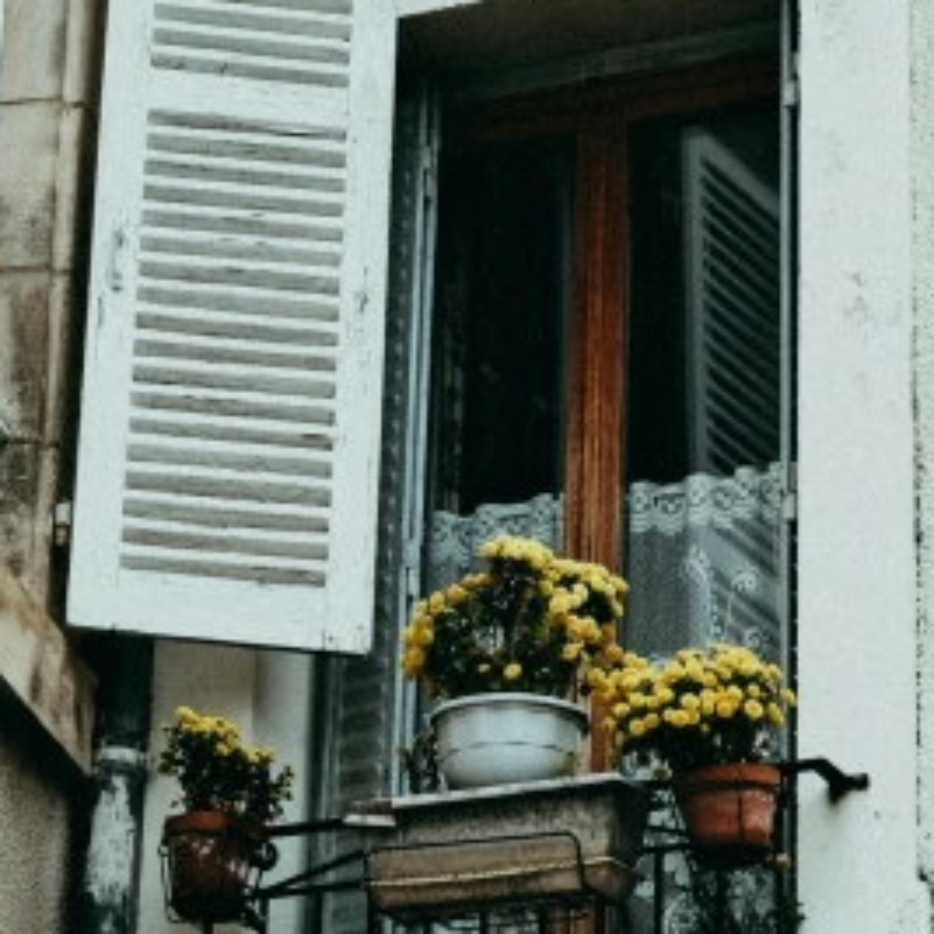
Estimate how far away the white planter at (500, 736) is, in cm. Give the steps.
Edges: (433, 745), (587, 731)
True span ≈ 26.3 cm
Span in the image = √((587 - 433)² + (745 - 731)²) = 155 px
Focal length ≈ 3970 px
Distance from the camera = focal length × true span / span in the image = 3970 × 26.3 / 155 = 673.6 cm
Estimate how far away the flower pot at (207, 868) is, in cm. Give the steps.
Edges: (206, 809), (206, 928)
True span ≈ 20.7 cm
Span in the image = 928 - 809 = 119 px
Distance from the camera = focal length × true span / span in the image = 3970 × 20.7 / 119 = 690.6 cm
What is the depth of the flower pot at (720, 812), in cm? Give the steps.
Edges: (671, 782), (783, 782)
True span ≈ 18.6 cm
Span in the image = 783 - 671 = 112 px
Distance from the camera = focal length × true span / span in the image = 3970 × 18.6 / 112 = 659.3 cm
